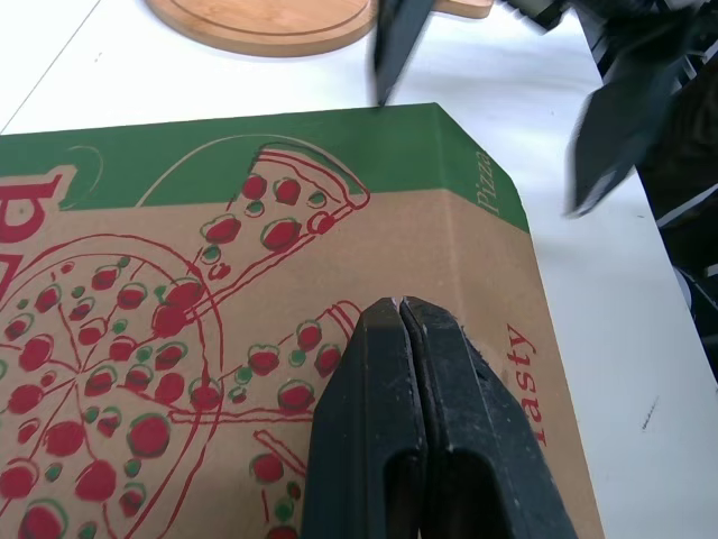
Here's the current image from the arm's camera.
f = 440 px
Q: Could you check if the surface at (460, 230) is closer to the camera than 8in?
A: yep
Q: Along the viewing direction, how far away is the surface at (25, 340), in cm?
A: 12.5cm
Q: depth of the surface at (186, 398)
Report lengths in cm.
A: 11.3cm
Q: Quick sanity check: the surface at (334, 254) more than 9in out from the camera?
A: nope
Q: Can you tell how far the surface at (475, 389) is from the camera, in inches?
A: 2.5in
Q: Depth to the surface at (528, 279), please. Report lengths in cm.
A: 14.0cm
